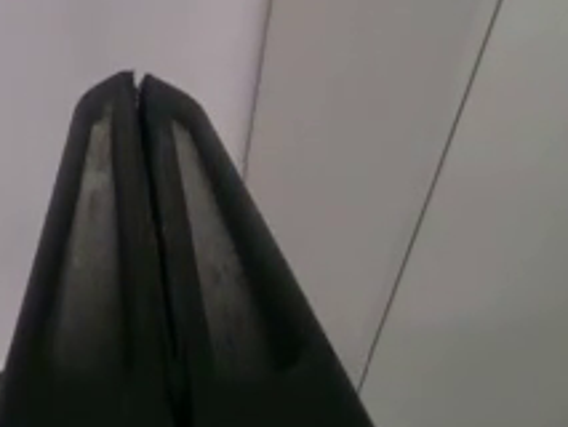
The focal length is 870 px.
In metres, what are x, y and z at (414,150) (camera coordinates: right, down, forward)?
(0.064, -0.033, 0.477)

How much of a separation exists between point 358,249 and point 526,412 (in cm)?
20.3

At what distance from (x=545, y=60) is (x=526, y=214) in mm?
104

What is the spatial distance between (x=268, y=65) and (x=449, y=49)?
0.301 metres

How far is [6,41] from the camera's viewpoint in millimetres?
651

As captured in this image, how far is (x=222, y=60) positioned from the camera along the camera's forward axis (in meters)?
0.722

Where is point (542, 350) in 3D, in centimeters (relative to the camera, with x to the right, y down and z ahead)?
(15.6, 8.5, 61.5)

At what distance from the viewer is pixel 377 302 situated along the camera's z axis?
544 millimetres

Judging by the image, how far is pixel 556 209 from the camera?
50.0cm

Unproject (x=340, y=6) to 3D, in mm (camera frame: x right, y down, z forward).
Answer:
(32, -126, 549)

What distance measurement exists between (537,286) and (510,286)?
0.018m

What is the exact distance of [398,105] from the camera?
0.487 metres

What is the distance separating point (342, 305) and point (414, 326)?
6.0 centimetres

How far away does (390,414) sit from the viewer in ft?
2.044

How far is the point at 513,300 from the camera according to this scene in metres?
0.556

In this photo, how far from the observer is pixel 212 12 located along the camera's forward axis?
26.95 inches

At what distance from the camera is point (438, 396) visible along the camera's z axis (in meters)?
0.623
